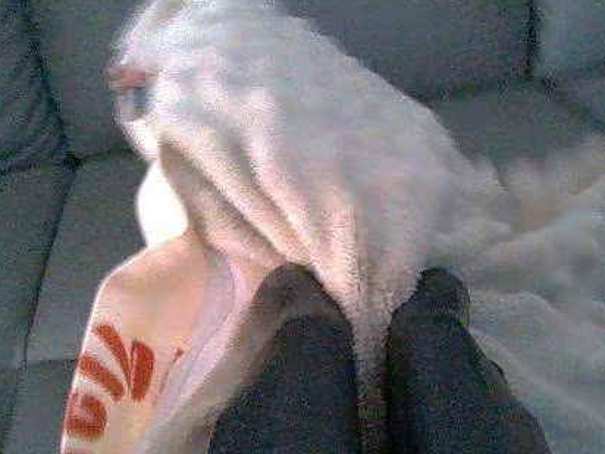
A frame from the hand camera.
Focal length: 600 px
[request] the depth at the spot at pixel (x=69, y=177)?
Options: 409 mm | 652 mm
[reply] 652 mm
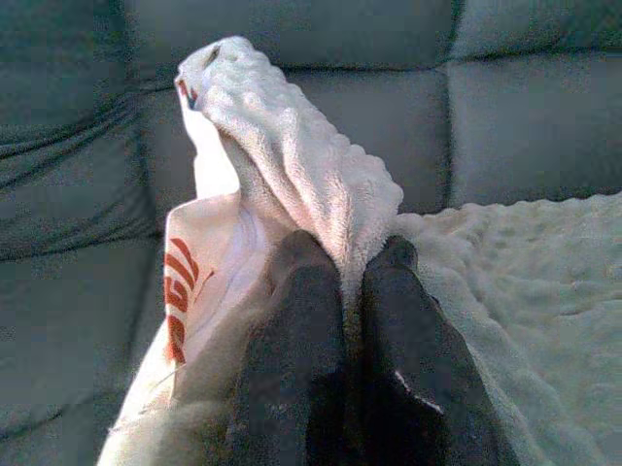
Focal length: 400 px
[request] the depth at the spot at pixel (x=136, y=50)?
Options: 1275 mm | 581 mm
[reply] 581 mm
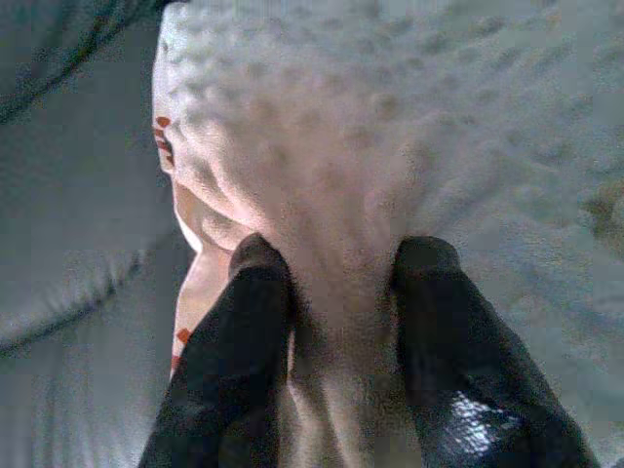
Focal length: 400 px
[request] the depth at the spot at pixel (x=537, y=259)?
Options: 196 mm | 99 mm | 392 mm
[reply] 99 mm
